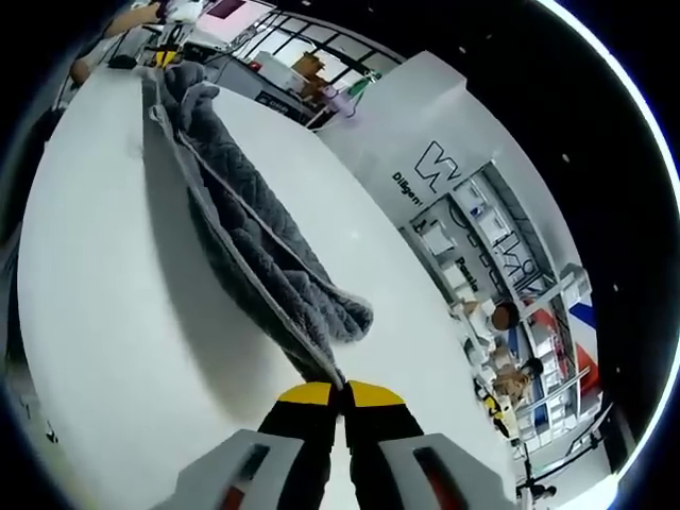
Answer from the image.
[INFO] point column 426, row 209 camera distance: 2430 millimetres.
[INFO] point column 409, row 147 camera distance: 2321 millimetres.
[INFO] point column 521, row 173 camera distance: 1879 millimetres.
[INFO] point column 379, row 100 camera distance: 2123 millimetres.
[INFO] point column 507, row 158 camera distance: 1909 millimetres.
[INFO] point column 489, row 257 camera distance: 2284 millimetres.
